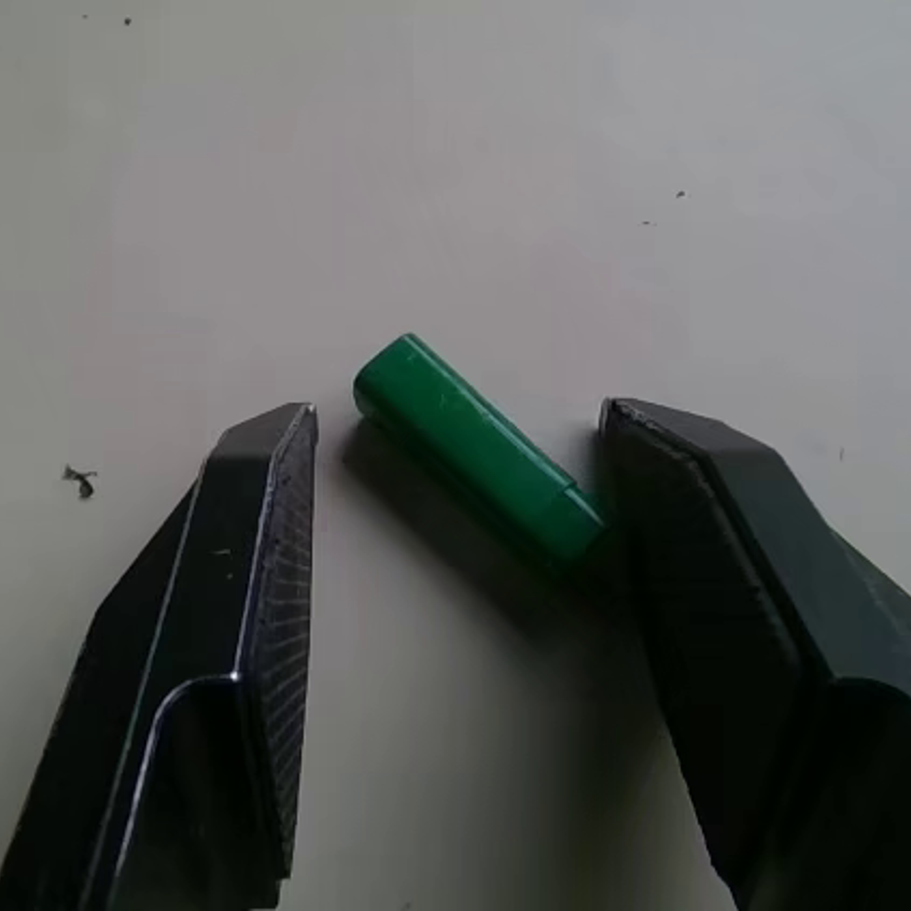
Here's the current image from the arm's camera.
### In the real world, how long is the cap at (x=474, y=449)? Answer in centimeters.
3.2 cm

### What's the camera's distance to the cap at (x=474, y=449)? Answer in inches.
3.8 in

